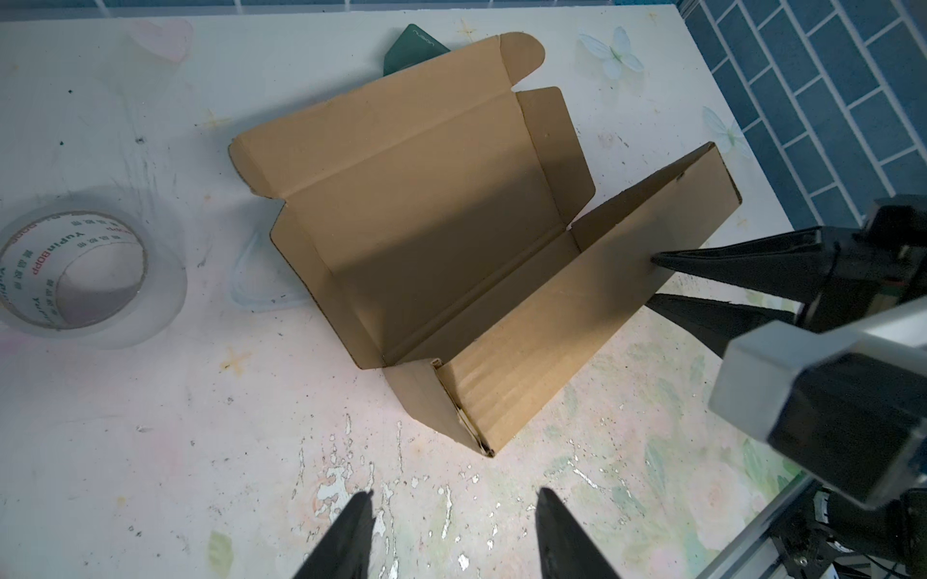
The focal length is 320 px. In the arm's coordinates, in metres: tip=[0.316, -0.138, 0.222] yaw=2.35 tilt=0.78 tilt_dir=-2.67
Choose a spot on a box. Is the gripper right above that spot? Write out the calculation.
Box: pixel (429, 175)
Where the gripper would land: (378, 443)
Offset right in the image ≈ 0.032 m
Offset up in the image ≈ 0.238 m
Image right, in the arm's axes = (cos(yaw), sin(yaw)) = (cos(2.35), sin(2.35)) = (-0.703, 0.711)
Image up, in the arm's axes = (-sin(yaw), cos(yaw)) = (-0.711, -0.703)
Move = offset right * image right + offset up * image up = 0.032 * (-0.703, 0.711) + 0.238 * (-0.711, -0.703) = (-0.192, -0.145) m
Goal = tip + move = (0.316, -0.138) + (-0.192, -0.145) = (0.124, -0.283) m
Length of the move = sqrt((-0.192)^2 + (-0.145)^2) = 0.241 m
Lined up (within 0.02 m)? 0.241 >= 0.02, so no
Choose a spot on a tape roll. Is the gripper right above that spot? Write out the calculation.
Tape roll: pixel (91, 280)
Where the gripper would land: (378, 443)
Offset right in the image ≈ -0.233 m
Offset up in the image ≈ 0.122 m
Image right, in the arm's axes = (cos(yaw), sin(yaw)) = (cos(2.35), sin(2.35)) = (-0.703, 0.711)
Image up, in the arm's axes = (-sin(yaw), cos(yaw)) = (-0.711, -0.703)
Move = offset right * image right + offset up * image up = -0.233 * (-0.703, 0.711) + 0.122 * (-0.711, -0.703) = (0.077, -0.251) m
Goal = tip + move = (0.316, -0.138) + (0.077, -0.251) = (0.393, -0.389) m
Length of the move = sqrt(0.077^2 + (-0.251)^2) = 0.263 m
Lined up (within 0.02 m)? 0.263 >= 0.02, so no
